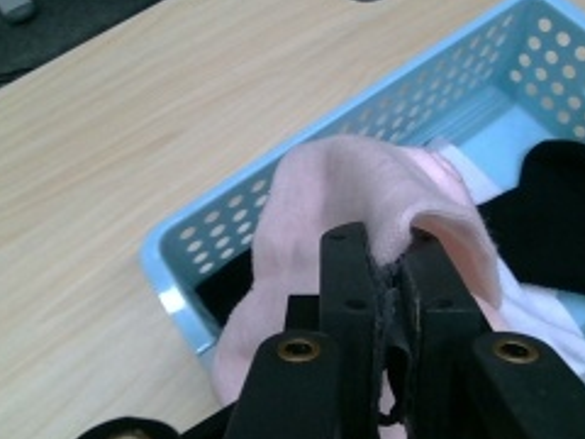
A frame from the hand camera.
Let me know the depth of the spot at pixel (505, 345). Answer in centimetres.
7.3
Find the distance between the spot at pixel (49, 135) and the camera. Answer in centimetres.
38.9
Which one is more in the foreground, the soft pale pink sock at pixel (361, 210) or the spot at pixel (537, 232)?
soft pale pink sock at pixel (361, 210)
farther from camera: the spot at pixel (359, 276) than the spot at pixel (488, 264)? Write 1 for yes and 0 for no.
0
please estimate depth for the spot at pixel (403, 208)
Answer in centimetres.
10.6
Checking: how far is the spot at pixel (193, 335) from my camera right now (centimetres)?
24.0
Determine the distance from the spot at pixel (403, 208) to the soft pale pink sock at pixel (361, 210). Answer in centimetres.
2.3
